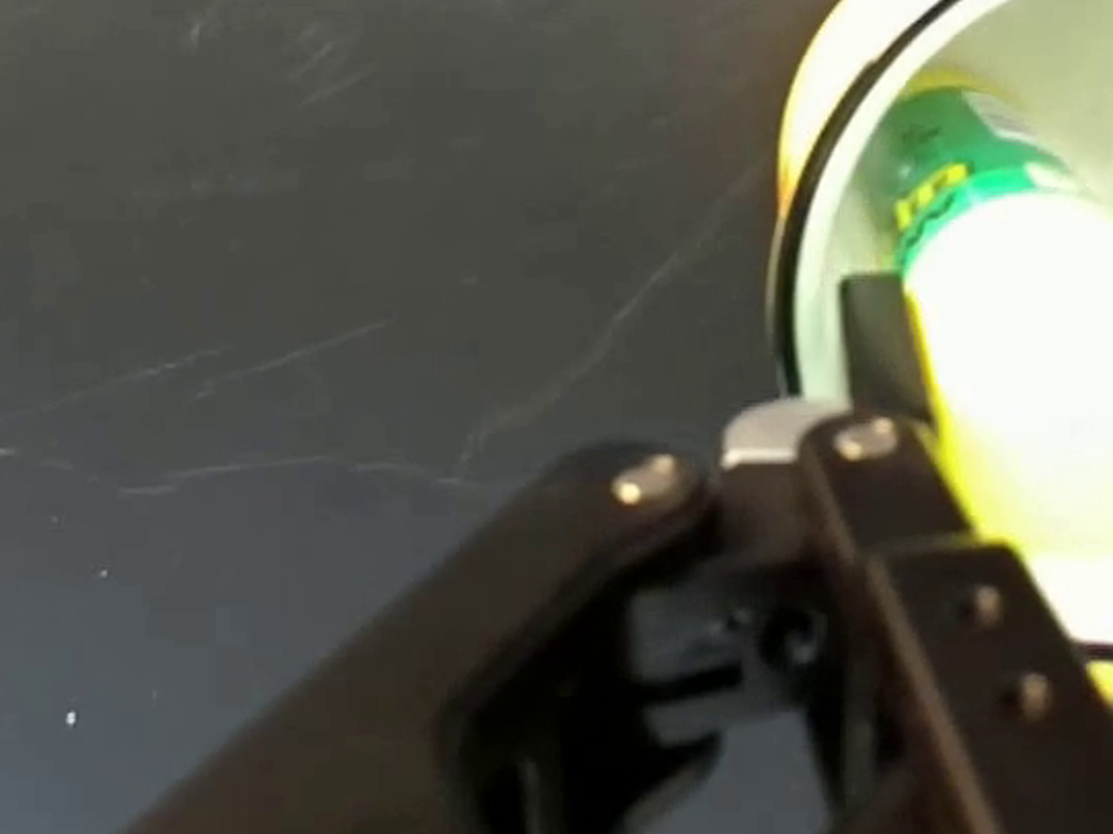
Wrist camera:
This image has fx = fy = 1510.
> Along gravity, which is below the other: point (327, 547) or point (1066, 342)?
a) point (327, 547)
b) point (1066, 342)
a) point (327, 547)
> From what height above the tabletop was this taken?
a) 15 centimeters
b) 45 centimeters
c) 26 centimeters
c) 26 centimeters
